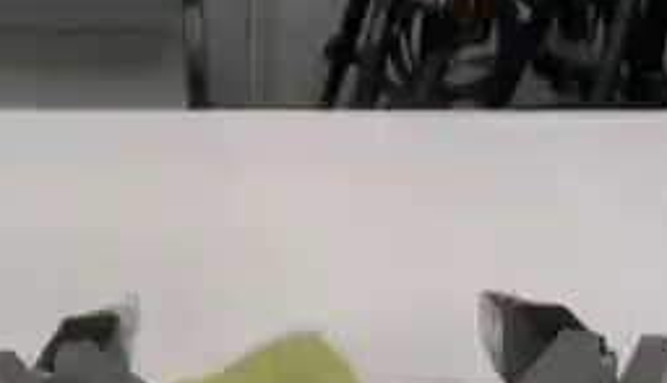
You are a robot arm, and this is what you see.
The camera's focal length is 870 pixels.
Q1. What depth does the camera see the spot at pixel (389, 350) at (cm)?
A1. 25.8cm

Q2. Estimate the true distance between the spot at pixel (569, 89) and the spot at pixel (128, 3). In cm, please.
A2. 58.6cm

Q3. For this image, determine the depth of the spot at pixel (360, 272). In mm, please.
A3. 290mm

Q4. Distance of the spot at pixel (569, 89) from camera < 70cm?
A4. no

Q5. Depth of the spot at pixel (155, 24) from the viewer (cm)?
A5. 116.8cm

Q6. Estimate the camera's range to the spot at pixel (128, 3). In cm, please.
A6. 115.2cm

